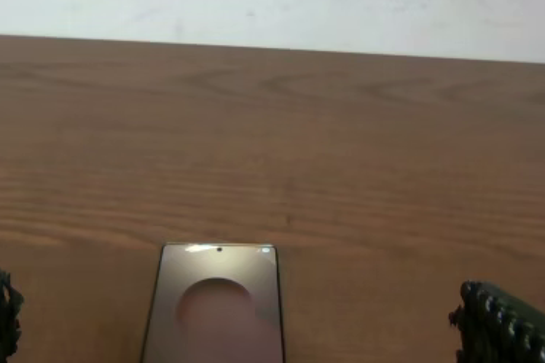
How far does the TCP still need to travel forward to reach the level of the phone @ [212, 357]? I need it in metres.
About 0.108 m along the axis.

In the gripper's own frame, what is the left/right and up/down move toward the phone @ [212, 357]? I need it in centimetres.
Move 1.8 cm left and 14.8 cm down.

